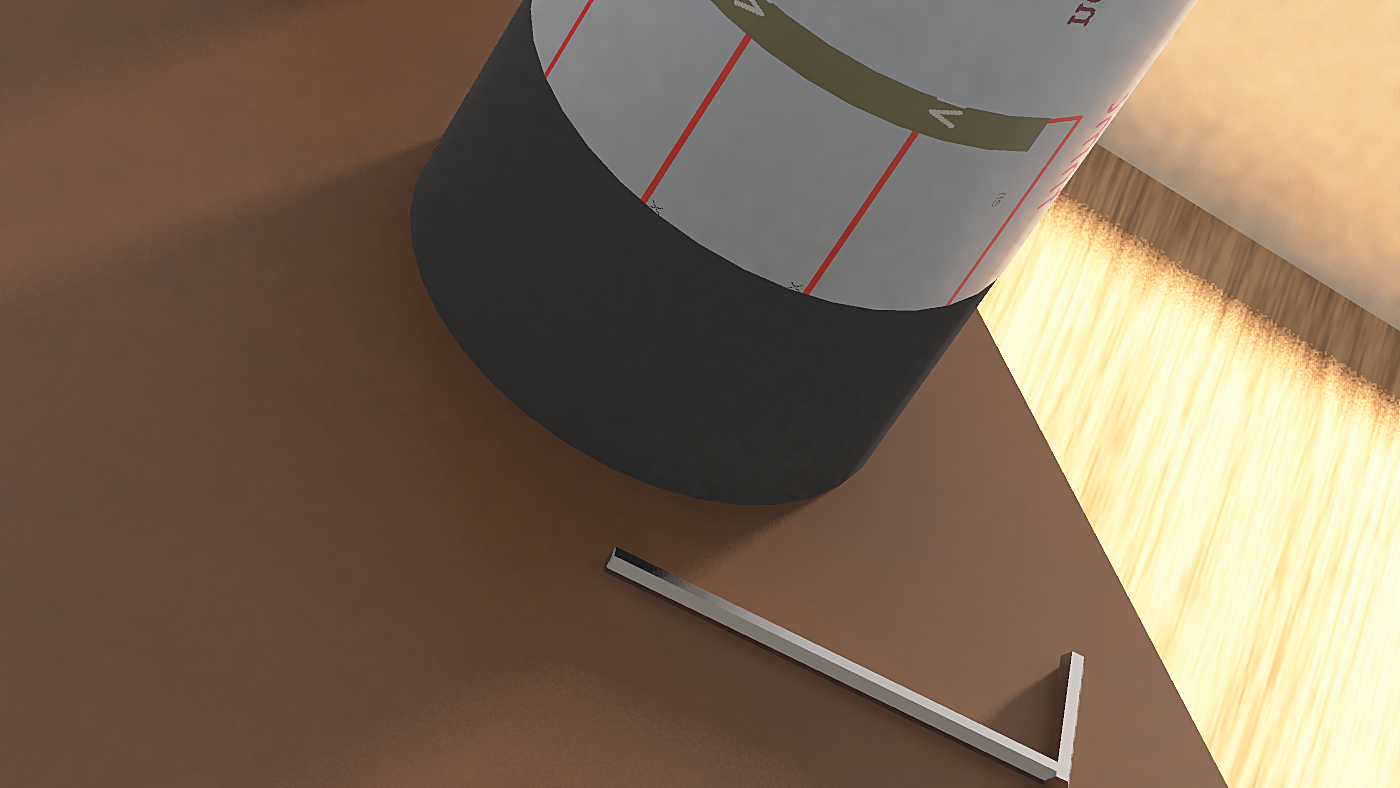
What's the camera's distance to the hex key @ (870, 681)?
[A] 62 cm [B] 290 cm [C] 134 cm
[A]

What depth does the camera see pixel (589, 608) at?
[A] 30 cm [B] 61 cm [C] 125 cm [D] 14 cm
[B]

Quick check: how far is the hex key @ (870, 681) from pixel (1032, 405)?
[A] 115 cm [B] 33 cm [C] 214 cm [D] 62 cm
[A]

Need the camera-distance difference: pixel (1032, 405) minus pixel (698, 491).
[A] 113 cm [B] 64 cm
[A]

